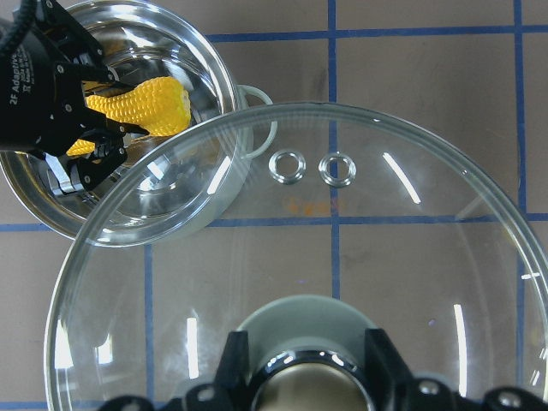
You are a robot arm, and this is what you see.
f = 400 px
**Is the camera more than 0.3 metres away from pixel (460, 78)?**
Yes

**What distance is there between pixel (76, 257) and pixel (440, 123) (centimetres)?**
45 centimetres

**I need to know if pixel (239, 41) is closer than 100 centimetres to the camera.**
Yes

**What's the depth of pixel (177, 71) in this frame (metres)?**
0.45 metres

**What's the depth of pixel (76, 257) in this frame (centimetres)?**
19 centimetres

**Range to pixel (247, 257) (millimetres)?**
488 millimetres

